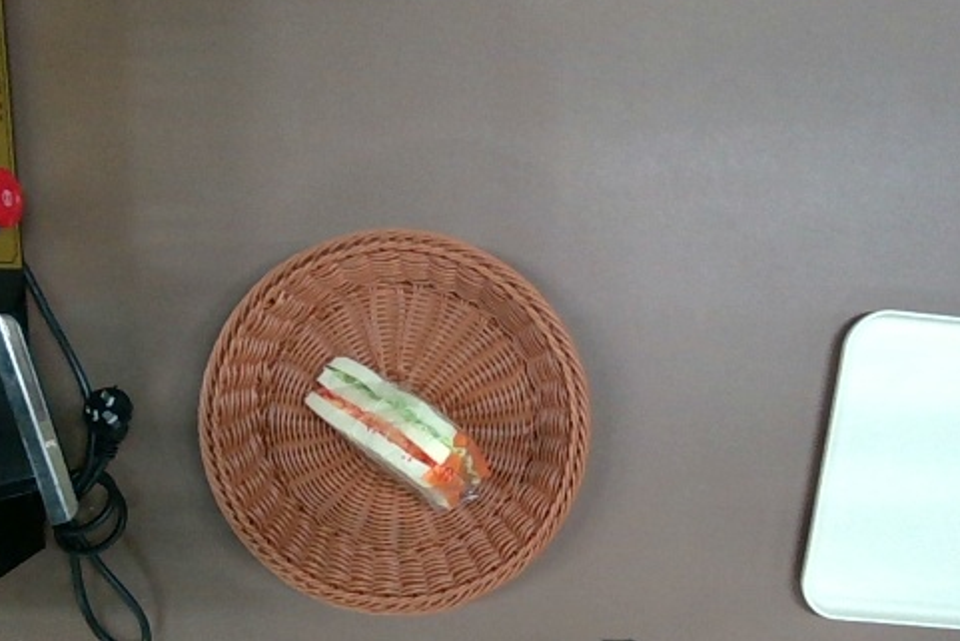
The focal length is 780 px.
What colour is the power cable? Black
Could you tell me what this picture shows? A wrapped sandwich lies in a round woven basket on a plain grey-brown surface, with a pale tray at the right and a coiled black cable with a plug at the left.
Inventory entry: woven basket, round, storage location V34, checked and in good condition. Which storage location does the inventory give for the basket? The inventory gives its storage location as V34.
How wide is the sandwich at 400,436, for grasping purposes in cm? Around 5.6 centimeters, I'd say.
